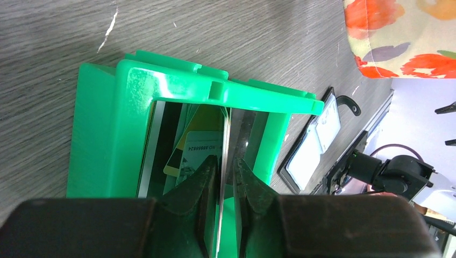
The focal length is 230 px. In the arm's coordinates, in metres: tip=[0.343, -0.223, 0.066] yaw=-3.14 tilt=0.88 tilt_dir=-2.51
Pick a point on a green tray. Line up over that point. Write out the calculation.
Green tray: at (151, 77)
Where the gripper would land: (203, 147)
Error right in the picture ≈ -0.058 m
Error up in the picture ≈ 0.063 m
Picture right, in the arm's axes = (cos(yaw), sin(yaw)) = (cos(-3.14), sin(-3.14)) = (-1.000, -0.002)
Picture up, in the arm's axes = (-sin(yaw), cos(yaw)) = (0.002, -1.000)
Move = error right × picture right + error up × picture up = -0.058 × (-1.000, -0.002) + 0.063 × (0.002, -1.000) = (0.058, -0.063) m
New position = tip + move = (0.343, -0.223) + (0.058, -0.063) = (0.401, -0.286) m
Length of the move = √(0.058² + (-0.063)²) = 0.086 m
Lined up to begin with (within 0.02 m)? 0.086 ≥ 0.02, so no
